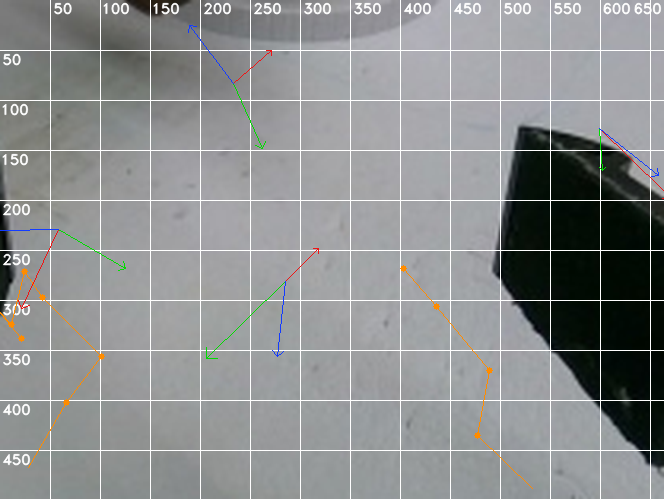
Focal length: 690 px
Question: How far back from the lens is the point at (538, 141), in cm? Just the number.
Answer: 10.8

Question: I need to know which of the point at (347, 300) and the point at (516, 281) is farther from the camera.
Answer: point at (347, 300)

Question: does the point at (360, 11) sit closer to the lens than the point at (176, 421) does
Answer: No

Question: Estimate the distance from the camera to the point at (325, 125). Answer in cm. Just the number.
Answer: 28.1

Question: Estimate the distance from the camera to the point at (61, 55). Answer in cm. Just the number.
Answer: 30.3

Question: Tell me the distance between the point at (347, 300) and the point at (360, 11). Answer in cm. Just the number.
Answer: 16.5

